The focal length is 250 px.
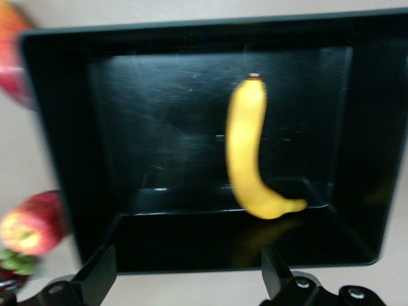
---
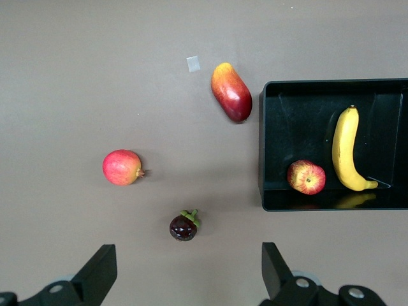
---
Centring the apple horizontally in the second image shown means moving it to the left.
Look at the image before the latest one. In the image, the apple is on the left.
